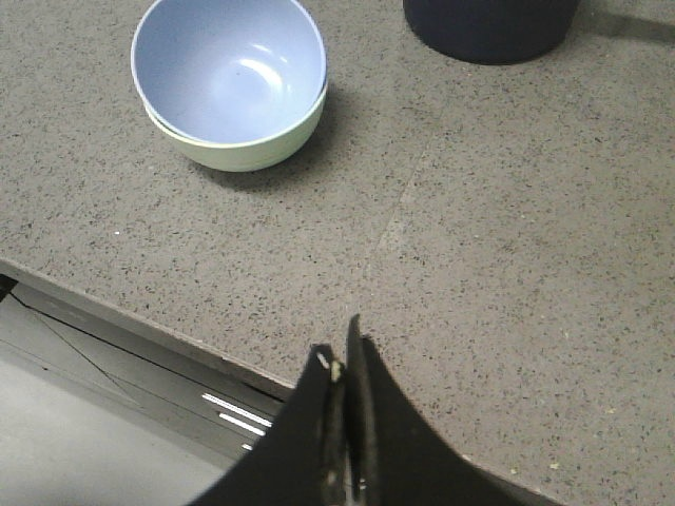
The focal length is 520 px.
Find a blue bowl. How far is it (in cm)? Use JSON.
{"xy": [228, 71], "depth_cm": 40.9}
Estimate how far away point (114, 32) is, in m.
0.51
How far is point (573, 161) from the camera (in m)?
0.40
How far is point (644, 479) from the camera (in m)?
0.28
